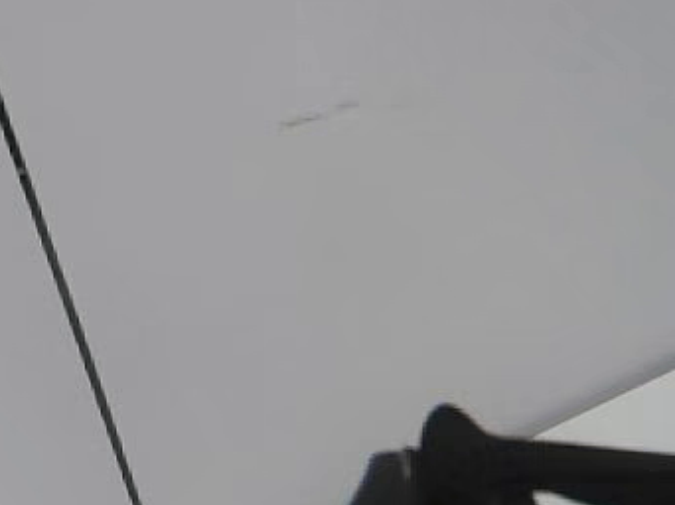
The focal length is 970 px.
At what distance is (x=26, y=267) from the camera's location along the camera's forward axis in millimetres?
492

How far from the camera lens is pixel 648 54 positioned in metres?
0.603

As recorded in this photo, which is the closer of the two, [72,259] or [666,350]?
[72,259]

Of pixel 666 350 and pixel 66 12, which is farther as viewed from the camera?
pixel 666 350

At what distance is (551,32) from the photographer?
57.3cm

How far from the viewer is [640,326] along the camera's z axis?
65.7cm

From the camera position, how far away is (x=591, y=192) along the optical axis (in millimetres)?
613

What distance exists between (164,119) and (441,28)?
0.163m

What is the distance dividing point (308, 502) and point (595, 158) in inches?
11.01

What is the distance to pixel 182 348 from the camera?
536 mm

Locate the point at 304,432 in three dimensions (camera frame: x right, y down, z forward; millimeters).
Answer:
(-19, 107, 578)

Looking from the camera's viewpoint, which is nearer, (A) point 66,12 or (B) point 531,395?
(A) point 66,12

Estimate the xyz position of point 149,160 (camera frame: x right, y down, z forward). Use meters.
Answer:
(-0.095, -0.047, 0.505)

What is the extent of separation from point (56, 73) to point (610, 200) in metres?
0.346

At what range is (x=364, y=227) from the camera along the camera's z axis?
1.834 feet

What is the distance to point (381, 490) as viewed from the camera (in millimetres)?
104

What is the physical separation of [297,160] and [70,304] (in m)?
0.139

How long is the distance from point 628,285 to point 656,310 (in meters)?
0.034

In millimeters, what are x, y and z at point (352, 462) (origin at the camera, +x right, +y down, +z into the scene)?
(9, 129, 596)

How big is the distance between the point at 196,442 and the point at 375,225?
0.522 feet

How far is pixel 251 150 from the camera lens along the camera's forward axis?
52.3 cm
